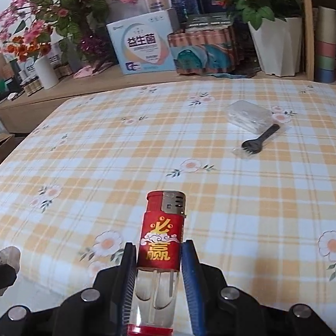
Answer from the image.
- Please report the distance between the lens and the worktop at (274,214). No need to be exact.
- The worktop at (274,214) sits about 10 in away.
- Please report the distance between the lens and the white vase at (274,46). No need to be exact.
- The white vase at (274,46) sits about 22 in away.
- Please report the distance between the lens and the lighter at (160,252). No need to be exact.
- The lighter at (160,252) sits about 5 in away.
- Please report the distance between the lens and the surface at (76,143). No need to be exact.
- The surface at (76,143) sits about 20 in away.
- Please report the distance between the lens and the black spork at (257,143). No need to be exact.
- The black spork at (257,143) sits about 14 in away.
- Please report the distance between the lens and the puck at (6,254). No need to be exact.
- The puck at (6,254) sits about 6 in away.
